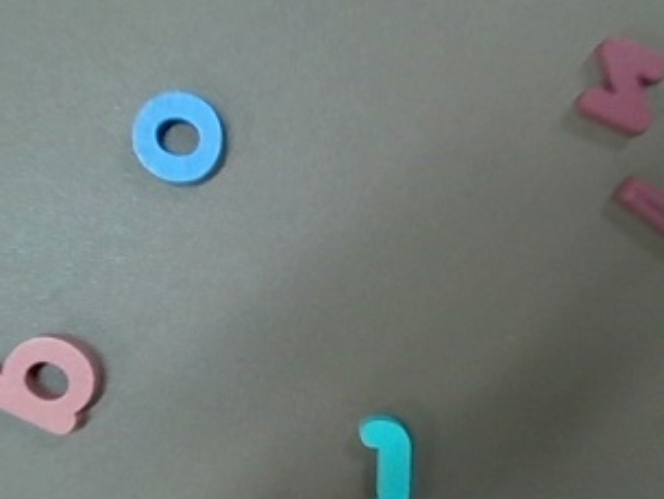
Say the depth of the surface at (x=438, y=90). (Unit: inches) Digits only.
10.1
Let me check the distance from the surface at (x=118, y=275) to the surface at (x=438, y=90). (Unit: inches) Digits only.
4.3
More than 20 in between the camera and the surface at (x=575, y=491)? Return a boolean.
false
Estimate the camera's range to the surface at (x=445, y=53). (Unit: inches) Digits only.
10.1
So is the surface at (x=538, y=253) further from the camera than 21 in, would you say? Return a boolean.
false
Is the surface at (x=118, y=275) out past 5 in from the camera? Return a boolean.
true
